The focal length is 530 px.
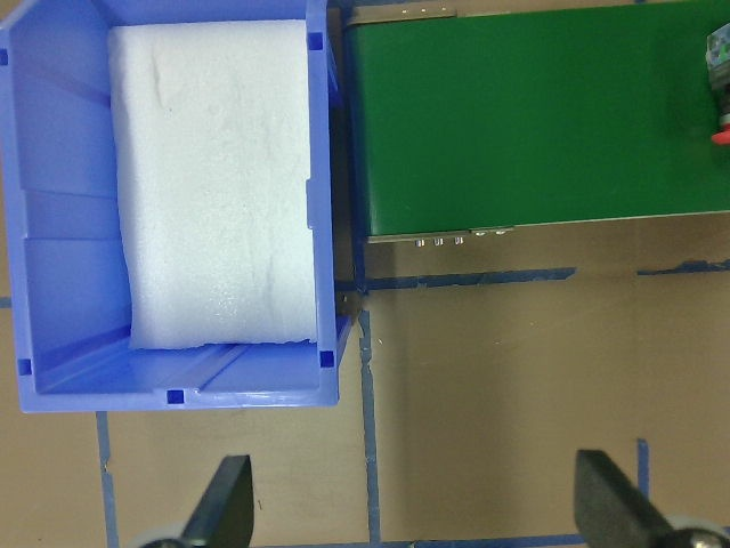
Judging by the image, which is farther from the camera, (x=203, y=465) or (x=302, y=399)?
(x=203, y=465)

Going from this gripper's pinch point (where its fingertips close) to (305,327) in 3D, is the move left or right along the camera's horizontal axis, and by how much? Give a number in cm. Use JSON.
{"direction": "left", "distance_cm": 6.5}

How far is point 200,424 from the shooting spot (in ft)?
1.519

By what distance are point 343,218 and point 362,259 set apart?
0.038 meters

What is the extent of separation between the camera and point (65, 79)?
0.376 m

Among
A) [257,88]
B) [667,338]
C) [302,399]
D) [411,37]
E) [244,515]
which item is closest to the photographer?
[244,515]

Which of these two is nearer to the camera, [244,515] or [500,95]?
[244,515]

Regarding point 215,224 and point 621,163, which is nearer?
point 621,163

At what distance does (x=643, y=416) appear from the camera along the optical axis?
0.455 m

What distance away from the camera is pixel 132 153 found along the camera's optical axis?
0.426 metres

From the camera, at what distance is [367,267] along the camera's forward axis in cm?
44.7

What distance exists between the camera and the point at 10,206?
0.334 meters

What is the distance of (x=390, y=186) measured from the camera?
15.18 inches

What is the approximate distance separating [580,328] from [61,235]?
0.408 m

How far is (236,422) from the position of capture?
18.21 inches

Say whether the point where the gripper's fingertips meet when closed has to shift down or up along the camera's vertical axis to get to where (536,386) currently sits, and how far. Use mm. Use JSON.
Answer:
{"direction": "down", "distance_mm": 39}

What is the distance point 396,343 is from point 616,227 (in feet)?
0.683

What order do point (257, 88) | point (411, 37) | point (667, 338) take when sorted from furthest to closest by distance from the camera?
point (667, 338)
point (257, 88)
point (411, 37)

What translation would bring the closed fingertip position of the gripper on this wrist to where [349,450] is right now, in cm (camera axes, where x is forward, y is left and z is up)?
(30.2, 3.0, -9.7)

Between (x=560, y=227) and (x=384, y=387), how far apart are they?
0.201 m

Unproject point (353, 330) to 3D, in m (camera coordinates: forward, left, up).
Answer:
(0.453, 0.015, -0.049)

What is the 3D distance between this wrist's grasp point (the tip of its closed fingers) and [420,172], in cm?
26.0

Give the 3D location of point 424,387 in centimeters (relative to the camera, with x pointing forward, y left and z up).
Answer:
(45.6, -4.7, -9.9)

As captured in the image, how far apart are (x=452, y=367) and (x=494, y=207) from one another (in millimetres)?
148

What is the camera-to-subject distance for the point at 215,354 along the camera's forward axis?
41.8 cm

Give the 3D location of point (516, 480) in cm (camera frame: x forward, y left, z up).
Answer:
(46.3, -12.8, -18.2)

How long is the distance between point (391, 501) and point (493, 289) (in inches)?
8.17
